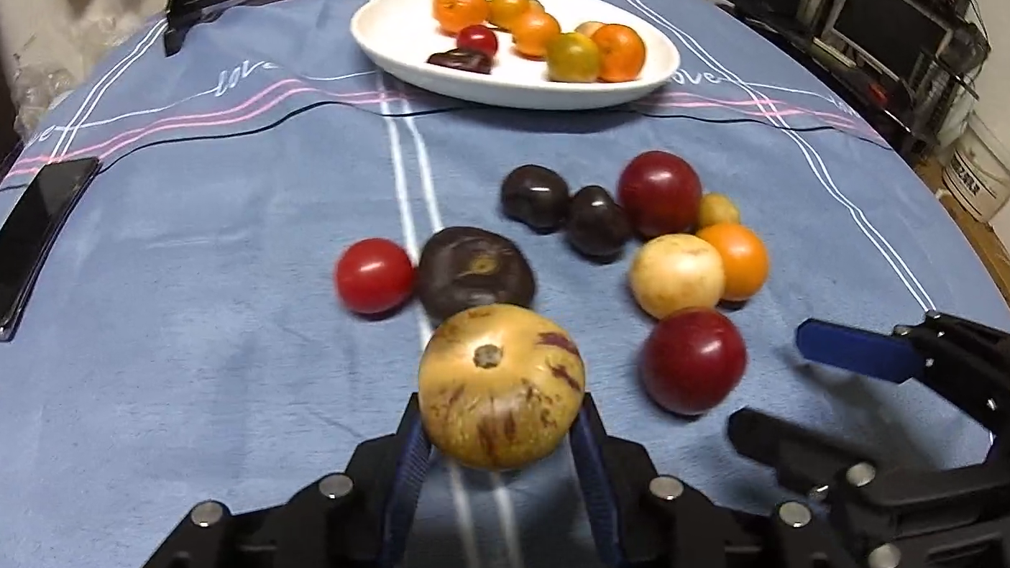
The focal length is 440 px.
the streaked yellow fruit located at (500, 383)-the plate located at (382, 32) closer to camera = streaked yellow fruit
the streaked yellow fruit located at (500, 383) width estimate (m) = 0.042
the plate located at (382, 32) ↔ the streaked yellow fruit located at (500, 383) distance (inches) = 12.5
